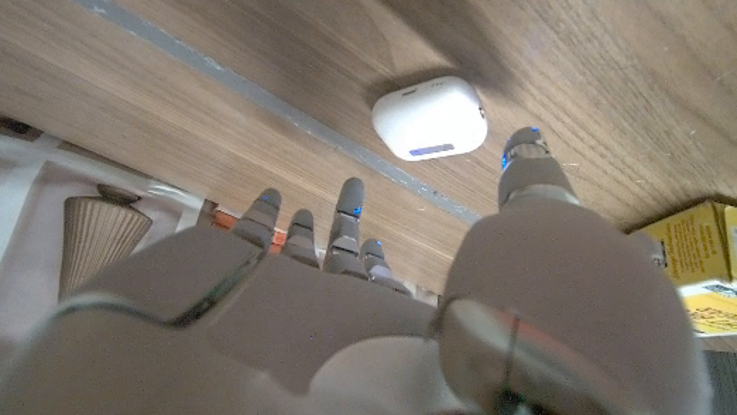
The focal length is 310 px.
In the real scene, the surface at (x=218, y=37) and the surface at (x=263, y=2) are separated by 42 mm, point to point.
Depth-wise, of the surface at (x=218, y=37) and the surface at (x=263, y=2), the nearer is the surface at (x=263, y=2).
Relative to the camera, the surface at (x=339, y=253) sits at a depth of 158 mm.
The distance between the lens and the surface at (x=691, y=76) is 121 mm.
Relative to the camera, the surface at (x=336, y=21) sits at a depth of 146 mm.
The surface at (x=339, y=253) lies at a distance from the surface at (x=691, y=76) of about 168 mm.
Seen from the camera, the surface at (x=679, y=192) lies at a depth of 182 mm.
